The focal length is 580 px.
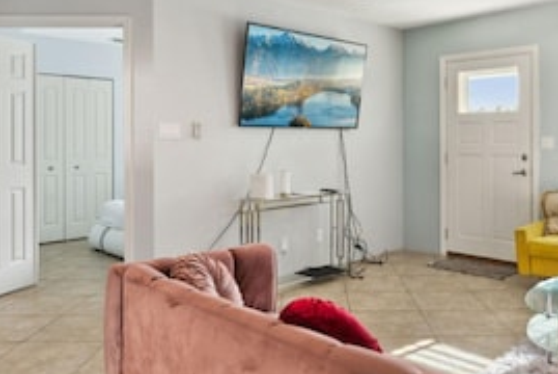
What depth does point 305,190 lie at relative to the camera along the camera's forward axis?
5.32m

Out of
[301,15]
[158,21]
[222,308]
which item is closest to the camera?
[222,308]

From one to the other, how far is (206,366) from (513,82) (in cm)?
453

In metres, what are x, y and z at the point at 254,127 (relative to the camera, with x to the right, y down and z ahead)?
(-0.18, -0.51, 4.83)

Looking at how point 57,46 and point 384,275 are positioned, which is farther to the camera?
point 57,46

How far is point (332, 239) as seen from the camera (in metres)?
5.59

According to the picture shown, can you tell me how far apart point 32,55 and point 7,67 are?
27cm

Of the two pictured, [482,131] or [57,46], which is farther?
[57,46]

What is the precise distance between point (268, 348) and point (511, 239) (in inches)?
175

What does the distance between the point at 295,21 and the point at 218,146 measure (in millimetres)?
1359

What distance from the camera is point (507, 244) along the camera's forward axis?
535cm

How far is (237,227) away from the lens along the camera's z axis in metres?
4.77

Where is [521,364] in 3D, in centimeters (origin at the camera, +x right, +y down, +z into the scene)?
(132, 95, 306)

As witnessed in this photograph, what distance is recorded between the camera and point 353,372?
1.26 meters

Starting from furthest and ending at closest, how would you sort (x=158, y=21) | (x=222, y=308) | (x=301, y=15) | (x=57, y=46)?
1. (x=57, y=46)
2. (x=301, y=15)
3. (x=158, y=21)
4. (x=222, y=308)

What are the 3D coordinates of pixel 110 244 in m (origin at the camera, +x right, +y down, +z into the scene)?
(-1.69, 0.56, 6.27)

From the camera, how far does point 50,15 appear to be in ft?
13.8

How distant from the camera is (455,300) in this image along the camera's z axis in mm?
4312

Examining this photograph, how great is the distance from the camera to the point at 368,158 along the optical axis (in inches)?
231

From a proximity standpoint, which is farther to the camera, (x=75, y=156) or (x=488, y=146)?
(x=75, y=156)

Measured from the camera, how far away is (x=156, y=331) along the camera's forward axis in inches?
78.1

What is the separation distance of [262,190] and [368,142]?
5.62 feet

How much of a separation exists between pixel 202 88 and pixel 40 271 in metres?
2.57
